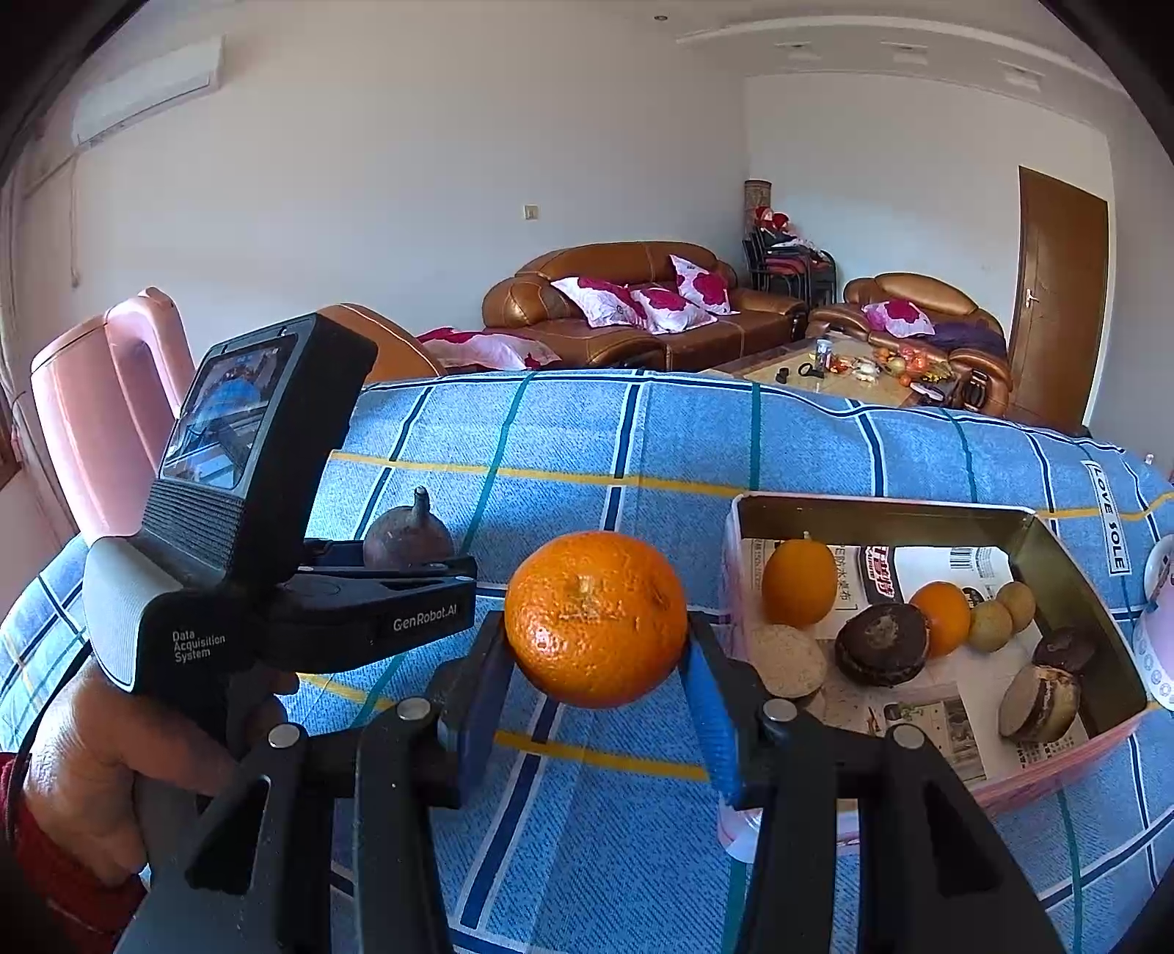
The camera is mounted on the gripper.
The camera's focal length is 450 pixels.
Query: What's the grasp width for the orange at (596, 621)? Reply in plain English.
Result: About 4 cm, judging by the image.
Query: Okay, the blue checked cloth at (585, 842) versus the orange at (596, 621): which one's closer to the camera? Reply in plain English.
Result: The orange is in front.
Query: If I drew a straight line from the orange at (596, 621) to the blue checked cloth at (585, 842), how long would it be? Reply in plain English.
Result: I'd say 9 cm.
